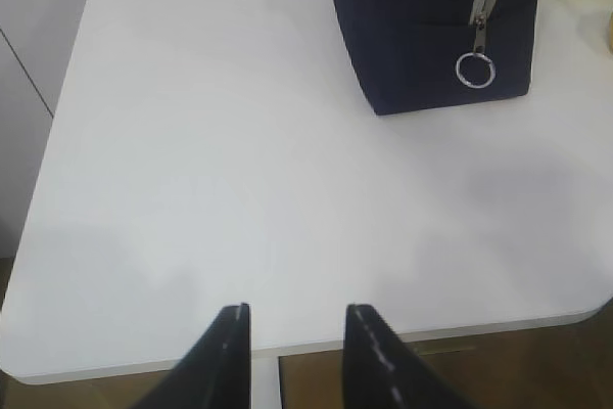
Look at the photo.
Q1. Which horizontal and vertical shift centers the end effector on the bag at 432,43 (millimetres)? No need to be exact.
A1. 111 millimetres right and 51 millimetres up

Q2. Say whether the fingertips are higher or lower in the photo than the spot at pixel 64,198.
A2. lower

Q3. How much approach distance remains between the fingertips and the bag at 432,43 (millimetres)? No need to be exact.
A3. 323 millimetres

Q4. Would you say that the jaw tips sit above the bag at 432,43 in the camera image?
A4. no

